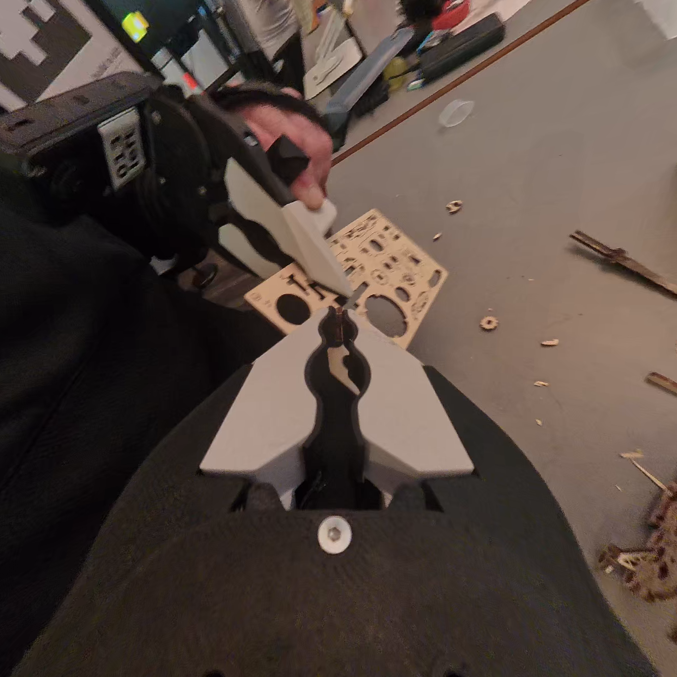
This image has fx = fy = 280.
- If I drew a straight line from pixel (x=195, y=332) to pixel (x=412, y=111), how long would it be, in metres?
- Roughly 0.532 metres.
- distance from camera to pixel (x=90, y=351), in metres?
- About 0.203 metres.
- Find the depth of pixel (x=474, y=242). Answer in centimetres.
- Maybe 32.2 centimetres.
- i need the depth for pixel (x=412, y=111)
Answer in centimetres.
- That's 50.4 centimetres.
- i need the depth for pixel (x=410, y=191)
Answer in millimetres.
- Close to 414 millimetres.
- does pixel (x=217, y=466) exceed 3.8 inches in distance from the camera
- nope
